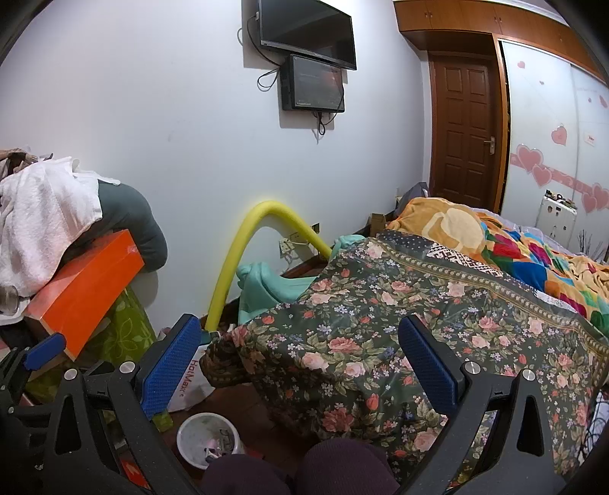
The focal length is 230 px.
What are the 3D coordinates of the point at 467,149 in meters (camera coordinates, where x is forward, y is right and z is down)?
(2.005, 1.971, -1.181)

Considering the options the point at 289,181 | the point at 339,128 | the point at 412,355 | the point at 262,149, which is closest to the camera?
the point at 412,355

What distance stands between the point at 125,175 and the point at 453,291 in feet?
3.578

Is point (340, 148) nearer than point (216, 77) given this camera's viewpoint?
No

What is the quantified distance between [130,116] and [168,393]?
0.897m

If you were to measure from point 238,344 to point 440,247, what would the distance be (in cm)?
63.4

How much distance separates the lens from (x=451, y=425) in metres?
0.042

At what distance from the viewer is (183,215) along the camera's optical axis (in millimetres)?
851

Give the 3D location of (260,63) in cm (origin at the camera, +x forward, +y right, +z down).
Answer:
(81.4, -16.7, -86.2)

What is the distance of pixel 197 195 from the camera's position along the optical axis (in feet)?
2.847

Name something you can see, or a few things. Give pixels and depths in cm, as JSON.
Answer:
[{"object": "white printed plastic bag", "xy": [188, 381], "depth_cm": 69.5}, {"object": "brown wooden door", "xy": [464, 130], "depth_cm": 192.4}, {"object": "dark floral bedspread", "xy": [381, 324], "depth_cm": 45.5}]

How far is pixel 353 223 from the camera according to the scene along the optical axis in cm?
174.0

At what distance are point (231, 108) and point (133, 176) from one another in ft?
1.583

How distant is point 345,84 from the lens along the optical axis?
3.965 feet

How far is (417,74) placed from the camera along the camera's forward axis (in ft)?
6.113

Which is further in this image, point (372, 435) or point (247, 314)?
point (247, 314)

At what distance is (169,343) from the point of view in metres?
0.083

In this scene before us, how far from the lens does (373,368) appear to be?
34.8 centimetres
